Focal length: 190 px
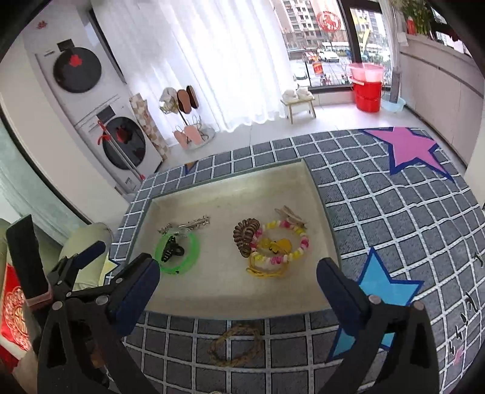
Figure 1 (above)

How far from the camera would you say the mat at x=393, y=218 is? Around 18.2 cm
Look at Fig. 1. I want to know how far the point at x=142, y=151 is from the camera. Around 153.2 cm
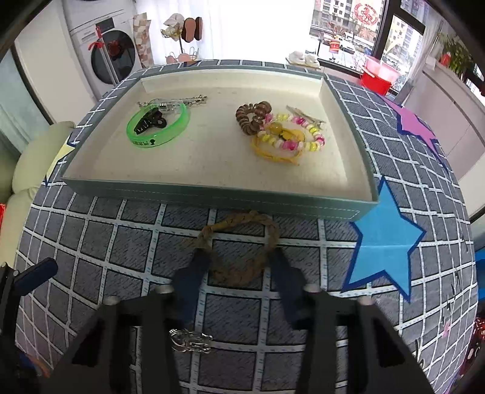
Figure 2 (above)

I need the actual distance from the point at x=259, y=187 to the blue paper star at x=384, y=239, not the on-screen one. Around 12.7 cm
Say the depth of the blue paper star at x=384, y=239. Around 12.8 cm
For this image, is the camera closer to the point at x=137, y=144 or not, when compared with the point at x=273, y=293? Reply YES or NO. NO
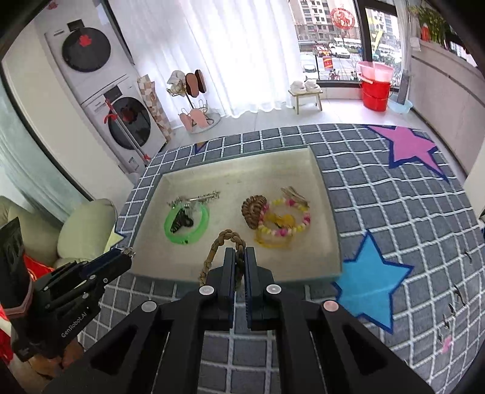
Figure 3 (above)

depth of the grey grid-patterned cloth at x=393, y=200 Around 20.5 cm
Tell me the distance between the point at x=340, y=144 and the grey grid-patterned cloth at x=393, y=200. Around 15.0 cm
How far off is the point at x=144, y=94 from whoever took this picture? Around 136.2 cm
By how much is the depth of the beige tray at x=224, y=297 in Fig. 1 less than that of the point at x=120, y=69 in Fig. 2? 77.3 cm
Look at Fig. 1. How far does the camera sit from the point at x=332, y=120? Around 133.9 cm
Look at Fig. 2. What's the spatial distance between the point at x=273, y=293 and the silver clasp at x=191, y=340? Around 6.5 cm
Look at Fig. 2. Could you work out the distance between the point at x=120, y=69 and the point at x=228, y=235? Around 169.7 cm
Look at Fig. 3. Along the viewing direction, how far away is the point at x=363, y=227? Around 20.4 cm
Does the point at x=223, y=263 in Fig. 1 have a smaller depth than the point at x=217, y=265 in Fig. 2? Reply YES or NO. NO
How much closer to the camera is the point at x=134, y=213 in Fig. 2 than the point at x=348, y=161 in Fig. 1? 12.6 cm
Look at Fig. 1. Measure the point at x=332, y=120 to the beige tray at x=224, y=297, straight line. Around 165.3 cm
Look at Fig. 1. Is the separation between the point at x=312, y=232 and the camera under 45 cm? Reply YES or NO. YES
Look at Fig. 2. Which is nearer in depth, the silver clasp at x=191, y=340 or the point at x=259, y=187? The silver clasp at x=191, y=340
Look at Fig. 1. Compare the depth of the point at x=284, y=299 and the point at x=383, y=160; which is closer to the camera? The point at x=284, y=299
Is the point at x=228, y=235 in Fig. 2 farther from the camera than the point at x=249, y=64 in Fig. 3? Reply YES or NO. NO
